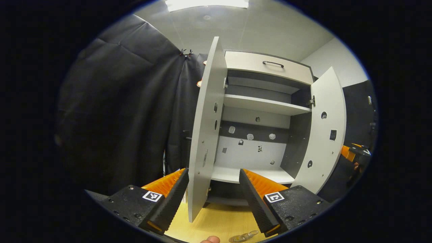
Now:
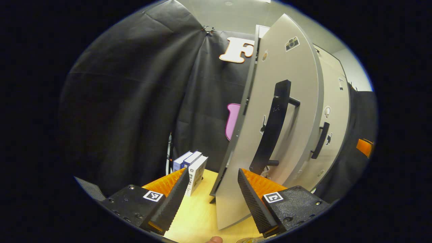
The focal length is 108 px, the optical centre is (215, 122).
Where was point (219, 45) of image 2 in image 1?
[196, 70]
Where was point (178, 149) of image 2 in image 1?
[172, 166]
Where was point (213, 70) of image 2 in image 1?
[193, 96]
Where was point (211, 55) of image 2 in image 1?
[190, 82]
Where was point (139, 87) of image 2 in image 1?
[133, 122]
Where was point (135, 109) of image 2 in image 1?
[133, 139]
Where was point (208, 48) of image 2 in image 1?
[187, 74]
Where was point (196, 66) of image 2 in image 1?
[178, 94]
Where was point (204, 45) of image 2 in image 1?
[183, 71]
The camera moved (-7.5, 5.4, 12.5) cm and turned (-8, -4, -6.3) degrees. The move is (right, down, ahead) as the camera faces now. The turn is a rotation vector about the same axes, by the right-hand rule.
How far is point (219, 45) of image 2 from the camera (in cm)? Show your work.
Same point in image 1: (196, 70)
Lens distortion: too large to triangulate
Depth ≈ 64.7 cm
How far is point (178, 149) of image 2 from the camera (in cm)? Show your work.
Same point in image 1: (172, 166)
Lens distortion: too large to triangulate
Depth ≈ 69.9 cm
